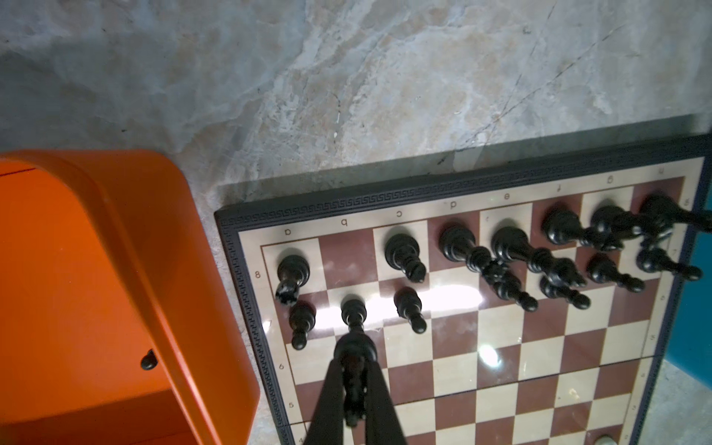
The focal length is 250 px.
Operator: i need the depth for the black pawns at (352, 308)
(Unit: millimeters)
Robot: approx. 148mm
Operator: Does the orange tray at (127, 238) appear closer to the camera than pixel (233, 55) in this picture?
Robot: yes
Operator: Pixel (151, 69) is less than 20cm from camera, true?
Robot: yes
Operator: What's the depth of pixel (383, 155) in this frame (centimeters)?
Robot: approx. 15cm
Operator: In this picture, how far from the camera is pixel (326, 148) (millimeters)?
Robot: approx. 142mm
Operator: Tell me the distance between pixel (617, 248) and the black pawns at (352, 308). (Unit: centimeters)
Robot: approx. 13cm
